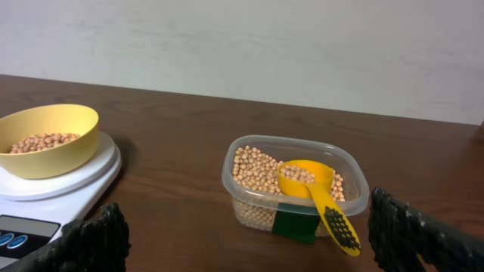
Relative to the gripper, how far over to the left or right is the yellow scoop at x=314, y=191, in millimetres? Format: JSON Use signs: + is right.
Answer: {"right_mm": 75}
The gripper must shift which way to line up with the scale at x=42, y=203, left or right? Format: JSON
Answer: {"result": "left"}
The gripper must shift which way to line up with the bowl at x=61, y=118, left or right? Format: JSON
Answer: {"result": "left"}
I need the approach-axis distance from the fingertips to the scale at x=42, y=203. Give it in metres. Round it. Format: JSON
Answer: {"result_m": 0.14}
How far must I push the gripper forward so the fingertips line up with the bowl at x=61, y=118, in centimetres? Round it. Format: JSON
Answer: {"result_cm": 25}
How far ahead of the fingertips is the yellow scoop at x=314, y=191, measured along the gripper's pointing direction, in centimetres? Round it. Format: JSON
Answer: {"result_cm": 13}
